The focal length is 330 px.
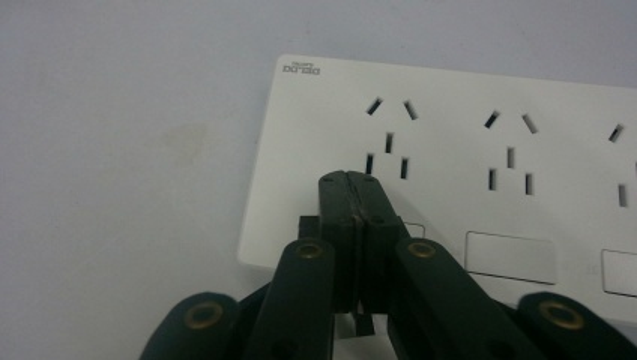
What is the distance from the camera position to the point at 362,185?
3.55 inches

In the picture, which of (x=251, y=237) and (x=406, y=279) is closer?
(x=406, y=279)

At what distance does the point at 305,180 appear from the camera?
12.2 cm

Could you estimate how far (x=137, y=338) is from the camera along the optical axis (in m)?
0.14

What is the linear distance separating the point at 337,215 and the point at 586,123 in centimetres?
10.8

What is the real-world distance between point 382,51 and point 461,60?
0.04 m

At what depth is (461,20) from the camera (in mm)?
162

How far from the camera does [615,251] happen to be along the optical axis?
0.360ft

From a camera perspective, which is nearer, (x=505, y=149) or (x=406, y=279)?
(x=406, y=279)

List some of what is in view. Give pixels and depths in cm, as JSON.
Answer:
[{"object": "rectangular switch", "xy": [511, 255], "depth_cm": 11.1}]

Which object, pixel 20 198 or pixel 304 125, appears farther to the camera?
pixel 20 198

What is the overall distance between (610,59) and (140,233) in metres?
0.23

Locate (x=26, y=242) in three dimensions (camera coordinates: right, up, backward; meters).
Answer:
(-0.133, -0.029, -0.148)

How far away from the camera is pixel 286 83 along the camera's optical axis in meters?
0.13

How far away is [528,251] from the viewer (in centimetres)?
11.1

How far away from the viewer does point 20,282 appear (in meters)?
0.14

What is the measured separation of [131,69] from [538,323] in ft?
0.63

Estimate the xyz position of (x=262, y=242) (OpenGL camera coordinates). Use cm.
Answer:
(-2.0, -2.3, -11.8)
